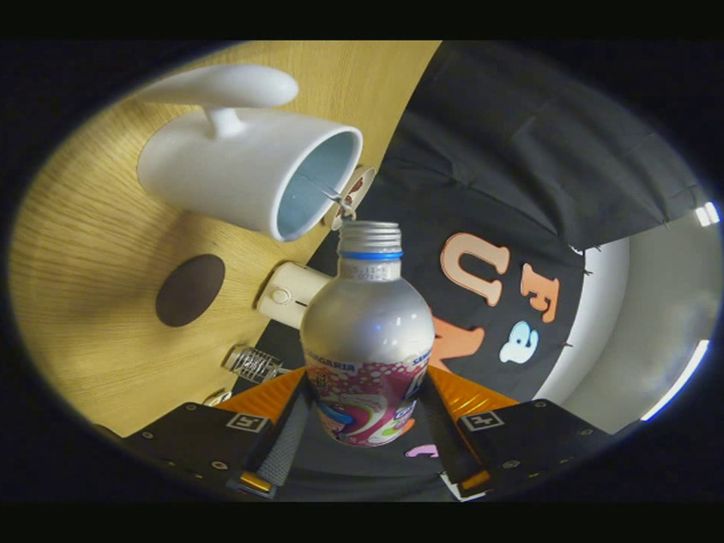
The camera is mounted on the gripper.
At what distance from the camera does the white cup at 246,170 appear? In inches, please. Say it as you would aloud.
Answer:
Three inches.
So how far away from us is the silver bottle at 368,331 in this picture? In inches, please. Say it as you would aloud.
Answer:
Four inches.
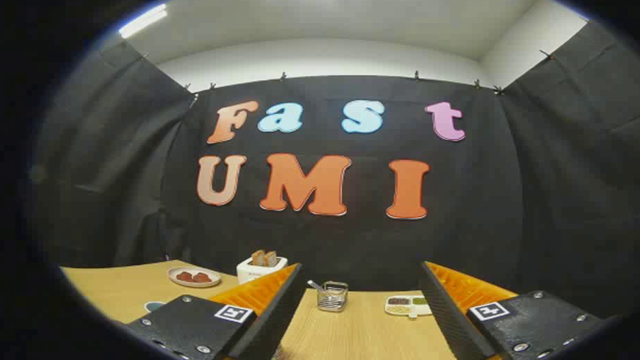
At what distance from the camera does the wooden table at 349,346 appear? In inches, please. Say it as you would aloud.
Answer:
Sixteen inches.
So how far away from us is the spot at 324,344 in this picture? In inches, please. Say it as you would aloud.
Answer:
Sixteen inches.
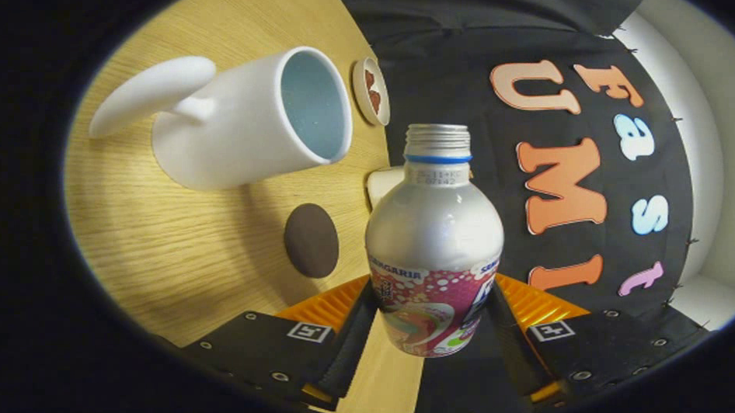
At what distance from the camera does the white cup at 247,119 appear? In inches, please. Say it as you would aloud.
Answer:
Three inches.
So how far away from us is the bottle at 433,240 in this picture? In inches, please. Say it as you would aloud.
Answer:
Four inches.
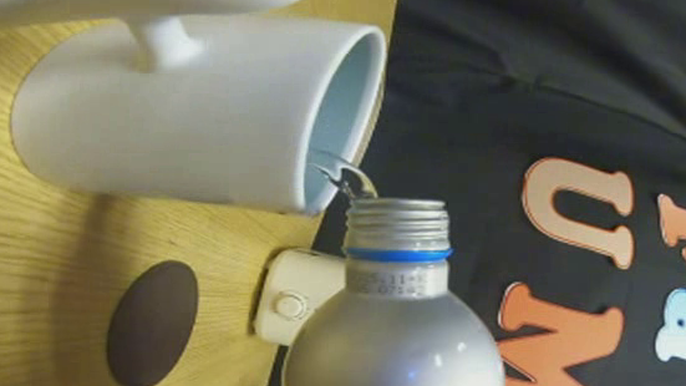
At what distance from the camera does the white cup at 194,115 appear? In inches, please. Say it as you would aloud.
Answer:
Three inches.
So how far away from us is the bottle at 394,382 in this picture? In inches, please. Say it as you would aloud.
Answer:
Three inches.
